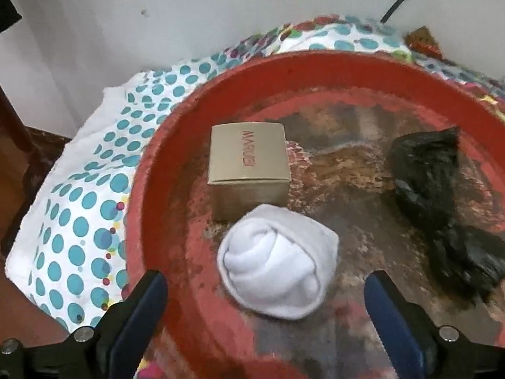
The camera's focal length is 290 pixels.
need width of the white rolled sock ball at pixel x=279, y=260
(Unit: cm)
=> 5.5 cm
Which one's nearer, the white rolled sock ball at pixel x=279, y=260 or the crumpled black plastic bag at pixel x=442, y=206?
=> The white rolled sock ball
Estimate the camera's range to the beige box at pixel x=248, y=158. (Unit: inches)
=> 6.2 in
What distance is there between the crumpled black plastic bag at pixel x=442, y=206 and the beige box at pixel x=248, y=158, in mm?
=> 117 mm
